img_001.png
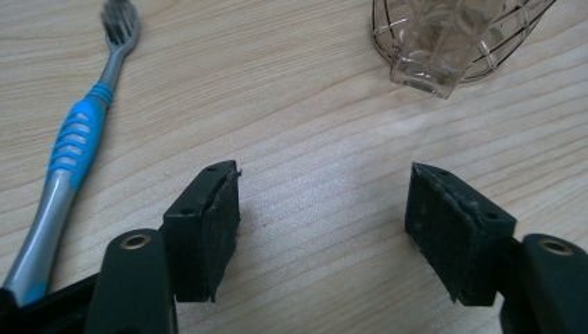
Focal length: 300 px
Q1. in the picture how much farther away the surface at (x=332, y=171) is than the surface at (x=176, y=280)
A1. 5.0 cm.

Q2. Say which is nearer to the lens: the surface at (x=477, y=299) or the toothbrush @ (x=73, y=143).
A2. The surface at (x=477, y=299).

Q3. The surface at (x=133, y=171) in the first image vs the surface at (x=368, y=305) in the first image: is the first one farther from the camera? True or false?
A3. True.

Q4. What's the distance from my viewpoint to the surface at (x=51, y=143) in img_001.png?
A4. 12.3 cm.

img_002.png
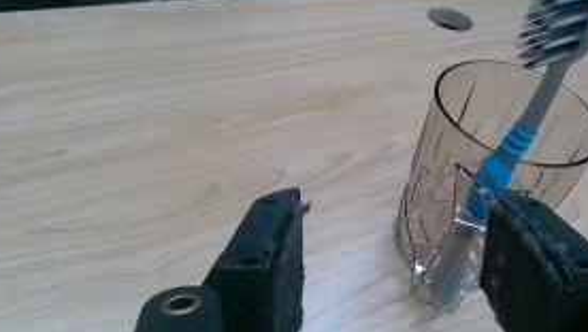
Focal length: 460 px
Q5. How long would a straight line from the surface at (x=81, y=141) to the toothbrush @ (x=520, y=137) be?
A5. 26.3 cm.

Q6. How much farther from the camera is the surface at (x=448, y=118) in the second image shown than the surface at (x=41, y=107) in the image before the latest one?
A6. 5.8 cm.

